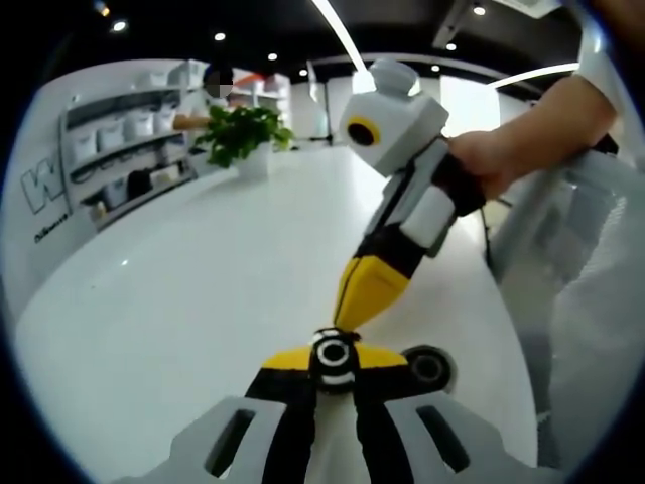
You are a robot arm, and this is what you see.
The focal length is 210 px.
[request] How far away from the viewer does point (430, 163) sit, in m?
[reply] ~0.115 meters
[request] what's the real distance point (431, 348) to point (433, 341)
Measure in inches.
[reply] ~1.1 inches
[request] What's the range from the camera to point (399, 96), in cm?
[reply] ~11.7 centimeters
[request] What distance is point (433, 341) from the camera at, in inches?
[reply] ~5.4 inches
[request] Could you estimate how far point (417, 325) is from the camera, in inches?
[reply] ~6.0 inches
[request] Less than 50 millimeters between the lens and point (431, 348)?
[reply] No
